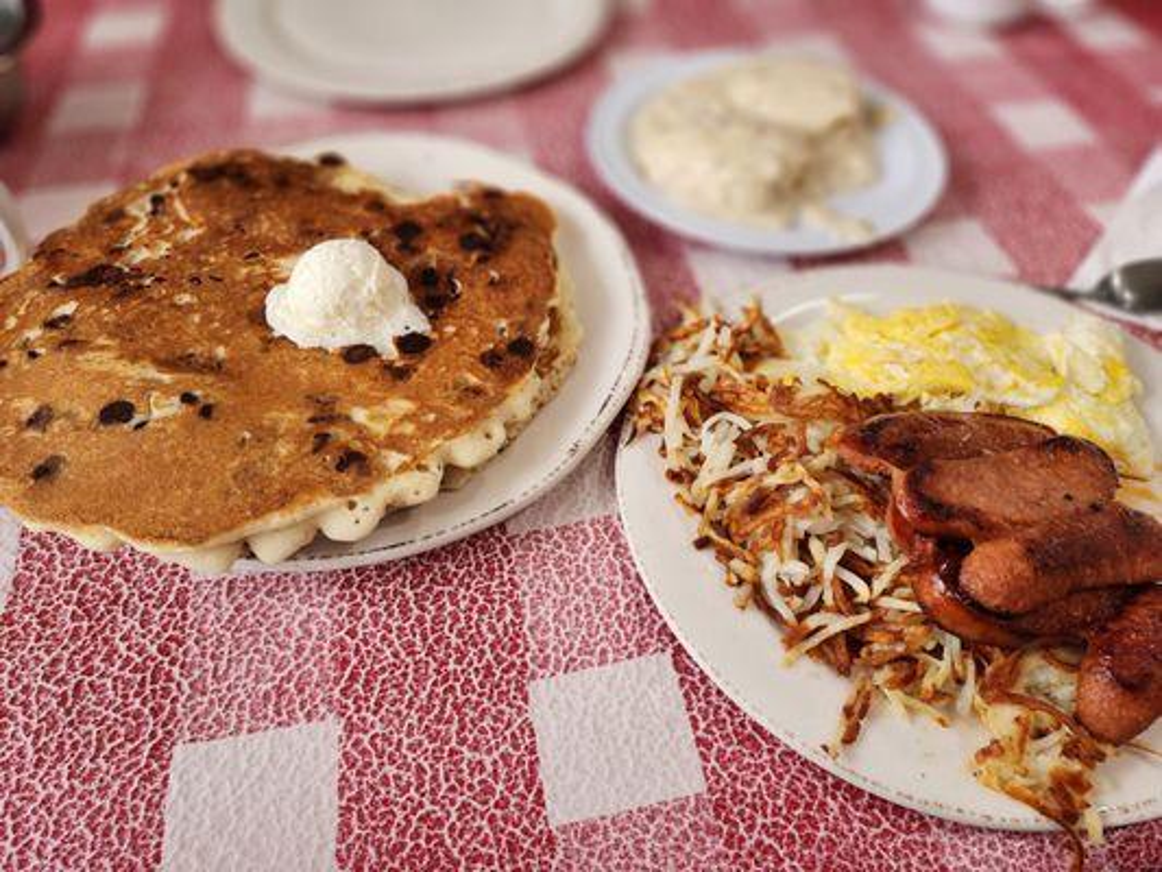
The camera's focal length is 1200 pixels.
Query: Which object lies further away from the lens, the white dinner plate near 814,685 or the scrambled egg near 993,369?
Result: the scrambled egg
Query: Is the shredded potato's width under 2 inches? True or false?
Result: false
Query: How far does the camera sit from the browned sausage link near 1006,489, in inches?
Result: approximately 17.0 inches
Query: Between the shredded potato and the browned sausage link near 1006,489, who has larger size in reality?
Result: the shredded potato
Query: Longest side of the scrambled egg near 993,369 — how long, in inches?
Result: approximately 5.7 inches
